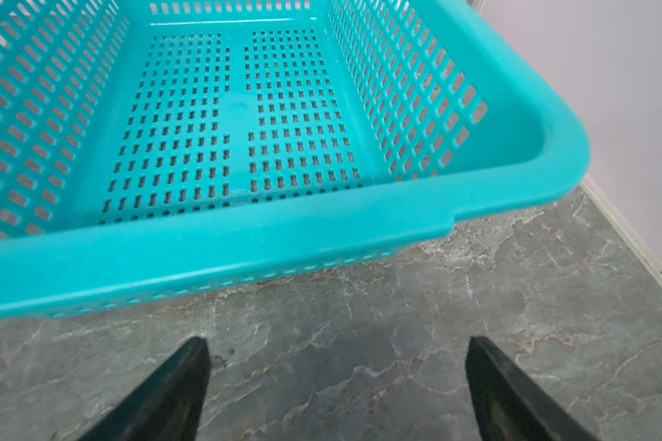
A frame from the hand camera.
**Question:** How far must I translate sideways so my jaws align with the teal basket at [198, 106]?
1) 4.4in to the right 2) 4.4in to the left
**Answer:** 2

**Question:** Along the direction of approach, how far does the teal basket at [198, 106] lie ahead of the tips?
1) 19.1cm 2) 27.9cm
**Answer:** 1

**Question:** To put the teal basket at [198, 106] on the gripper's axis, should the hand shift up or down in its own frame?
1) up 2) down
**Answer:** 1

